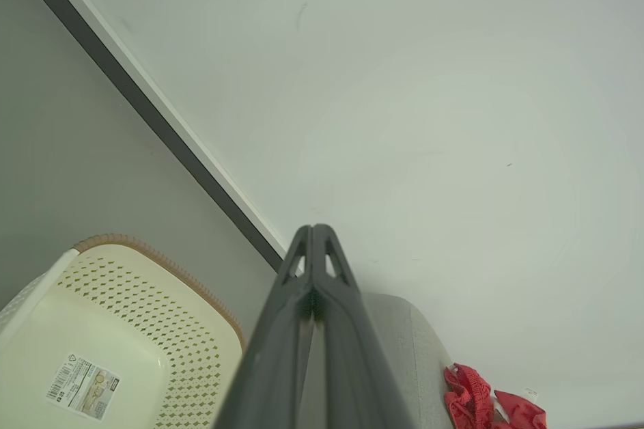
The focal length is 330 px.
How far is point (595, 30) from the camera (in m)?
0.430
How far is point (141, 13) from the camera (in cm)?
49.4
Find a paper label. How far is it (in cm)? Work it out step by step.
Pixel: (85, 384)
Endpoints: (55, 374), (110, 401)
Span in pixels = sqrt((110 - 55)^2 + (401 - 374)^2) = 61 px
Real span: about 8.0 cm
Depth = focal length * real span / span in pixels = 330 * 8.0 / 61 = 43.3 cm
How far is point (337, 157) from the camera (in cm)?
62.3
